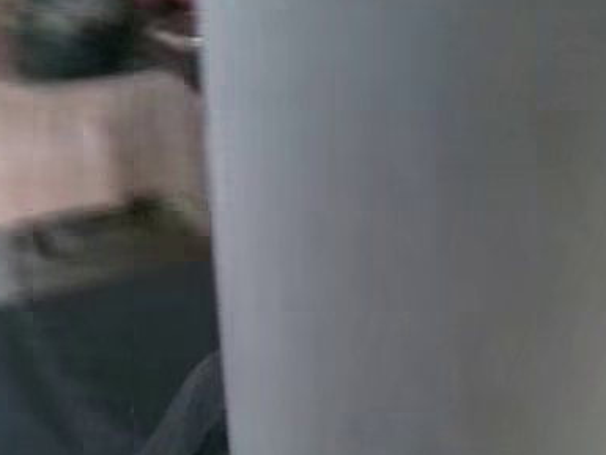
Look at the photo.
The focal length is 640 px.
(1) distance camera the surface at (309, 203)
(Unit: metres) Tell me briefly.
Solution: Looking through the camera, the surface at (309, 203) is about 0.05 metres away.
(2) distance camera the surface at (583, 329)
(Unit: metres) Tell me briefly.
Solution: Looking through the camera, the surface at (583, 329) is about 0.05 metres away.
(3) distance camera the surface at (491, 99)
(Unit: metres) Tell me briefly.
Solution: Looking through the camera, the surface at (491, 99) is about 0.04 metres away.
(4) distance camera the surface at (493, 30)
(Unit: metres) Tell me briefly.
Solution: Looking through the camera, the surface at (493, 30) is about 0.04 metres away.
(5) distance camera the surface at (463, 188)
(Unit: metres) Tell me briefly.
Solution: Looking through the camera, the surface at (463, 188) is about 0.05 metres away.
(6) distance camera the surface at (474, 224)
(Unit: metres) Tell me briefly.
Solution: Looking through the camera, the surface at (474, 224) is about 0.05 metres away.
